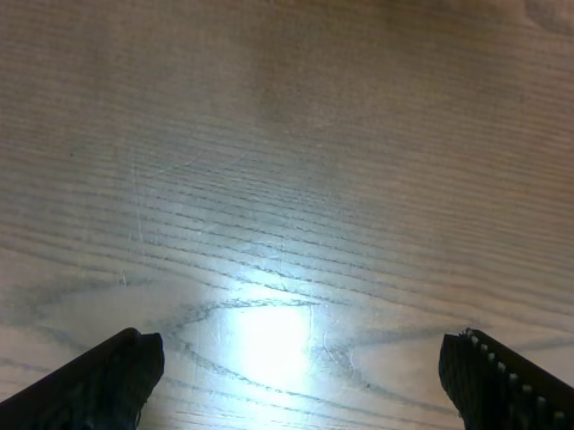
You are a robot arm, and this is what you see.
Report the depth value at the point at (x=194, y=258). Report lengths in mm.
236 mm
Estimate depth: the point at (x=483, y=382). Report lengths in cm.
8.0 cm
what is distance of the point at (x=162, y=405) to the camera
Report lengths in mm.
270 mm
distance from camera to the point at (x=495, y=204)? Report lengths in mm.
230 mm
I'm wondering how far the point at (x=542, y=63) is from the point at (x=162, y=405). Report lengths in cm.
31.9 cm
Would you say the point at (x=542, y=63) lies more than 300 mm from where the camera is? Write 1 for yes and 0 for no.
0
